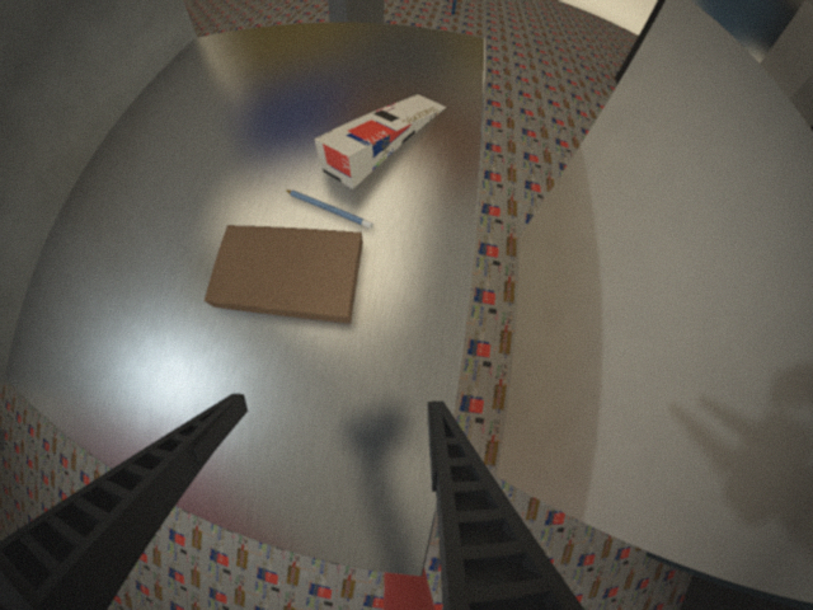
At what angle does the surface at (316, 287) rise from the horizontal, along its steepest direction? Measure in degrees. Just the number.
0
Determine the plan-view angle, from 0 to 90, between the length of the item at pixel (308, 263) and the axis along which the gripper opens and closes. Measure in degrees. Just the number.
5
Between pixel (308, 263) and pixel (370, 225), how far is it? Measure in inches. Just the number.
3.2
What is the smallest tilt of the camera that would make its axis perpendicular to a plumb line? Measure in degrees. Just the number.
71
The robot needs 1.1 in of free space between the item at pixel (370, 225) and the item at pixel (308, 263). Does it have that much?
No.
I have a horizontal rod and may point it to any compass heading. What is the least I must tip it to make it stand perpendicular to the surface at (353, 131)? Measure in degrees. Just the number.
75
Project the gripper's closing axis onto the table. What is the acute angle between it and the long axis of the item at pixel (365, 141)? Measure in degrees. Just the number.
54
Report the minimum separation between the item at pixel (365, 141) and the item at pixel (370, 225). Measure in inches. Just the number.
1.3
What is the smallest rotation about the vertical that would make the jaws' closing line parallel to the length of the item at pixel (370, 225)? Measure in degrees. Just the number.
26
